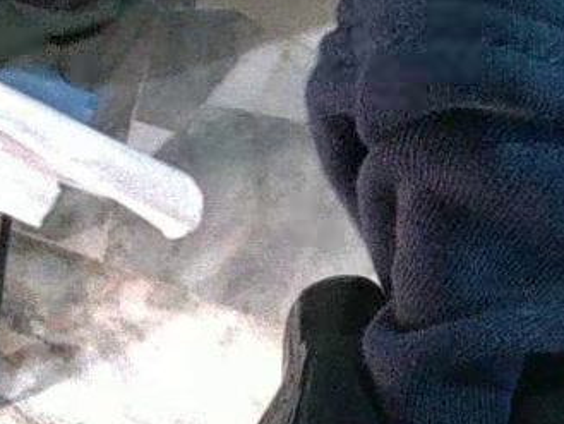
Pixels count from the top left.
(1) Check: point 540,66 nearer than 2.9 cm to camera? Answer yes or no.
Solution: No
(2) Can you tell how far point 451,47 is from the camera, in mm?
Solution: About 69 mm
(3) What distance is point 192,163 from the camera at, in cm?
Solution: About 113.0 cm
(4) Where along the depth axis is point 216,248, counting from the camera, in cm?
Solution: About 105.4 cm
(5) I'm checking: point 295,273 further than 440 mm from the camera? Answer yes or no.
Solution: Yes
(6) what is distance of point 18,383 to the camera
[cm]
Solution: About 116.5 cm
